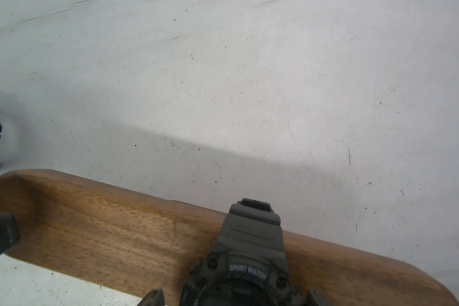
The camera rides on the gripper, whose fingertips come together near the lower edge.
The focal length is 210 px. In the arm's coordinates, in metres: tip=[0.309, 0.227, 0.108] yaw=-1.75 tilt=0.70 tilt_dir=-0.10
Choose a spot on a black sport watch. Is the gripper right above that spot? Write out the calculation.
Black sport watch: at (241, 304)
Spot straight below the gripper: (235, 302)
Gap right in the picture ~ 0.004 m
Gap up in the picture ~ 0.002 m
Picture right, in the arm's axes = (cos(yaw), sin(yaw)) = (cos(-1.75), sin(-1.75)) = (-0.178, -0.984)
Picture up, in the arm's axes = (-sin(yaw), cos(yaw)) = (0.984, -0.178)
Move = gap right * picture right + gap up * picture up = 0.004 * (-0.178, -0.984) + 0.002 * (0.984, -0.178) = (0.001, -0.004) m
New position = tip + move = (0.309, 0.227) + (0.001, -0.004) = (0.310, 0.223) m
Distance to move = sqrt(0.001**2 + (-0.004)**2) = 0.004 m
Lined up (within 0.02 m)? 0.004 < 0.02, so yes
